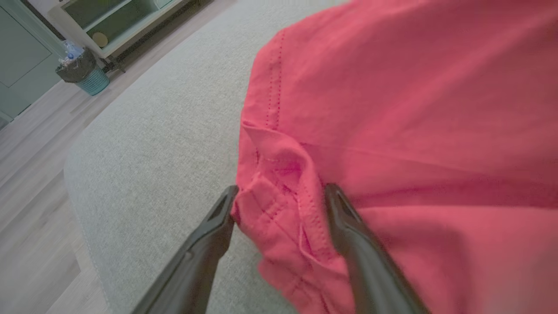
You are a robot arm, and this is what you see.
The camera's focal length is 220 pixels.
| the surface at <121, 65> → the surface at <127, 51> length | 156 mm |
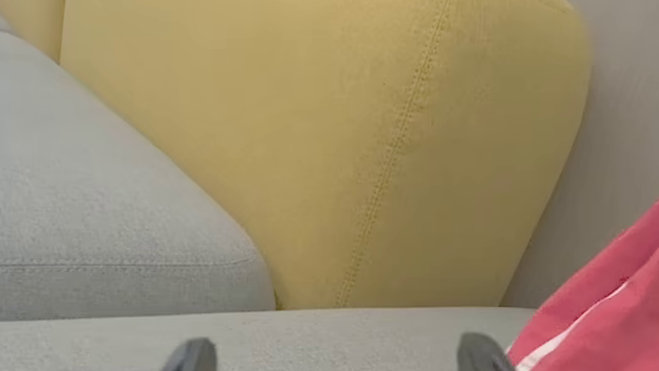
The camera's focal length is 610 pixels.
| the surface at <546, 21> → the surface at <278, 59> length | 290 mm |
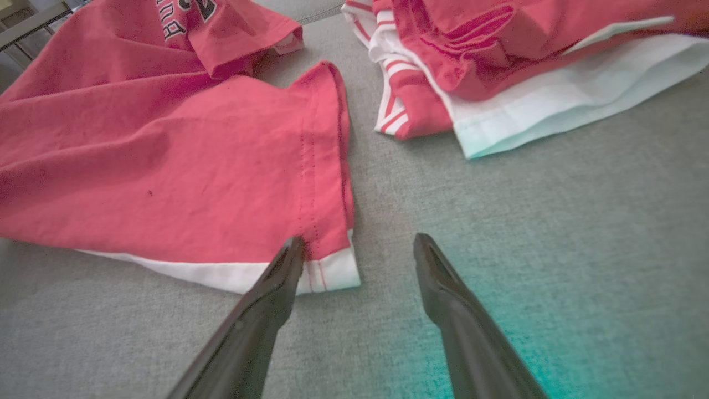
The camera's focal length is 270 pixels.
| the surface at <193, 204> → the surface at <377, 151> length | 93 mm |
